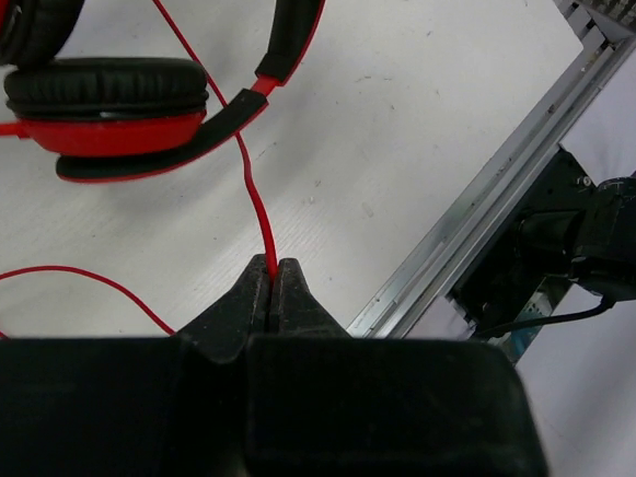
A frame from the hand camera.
**How much length does the red ear cup @ <93, 107> have? Use a full sentence.**
The object referred to as the red ear cup @ <93, 107> is roughly 8.1 cm long.

**width of the red ear cup @ <93, 107>? Use a full sentence.**
The true width of the red ear cup @ <93, 107> is 4.0 cm.

**How far does the red over-ear padded headphones @ <122, 118> lie from the point of view of this shot? Use a full sentence.**
The camera's distance to the red over-ear padded headphones @ <122, 118> comes out to 17.8 cm.

**Please determine how far apart the red ear cup @ <93, 107> and the red over-ear padded headphones @ <122, 118> are. Use a full sentence.**
The direct distance between the red ear cup @ <93, 107> and the red over-ear padded headphones @ <122, 118> works out to 1.1 cm.

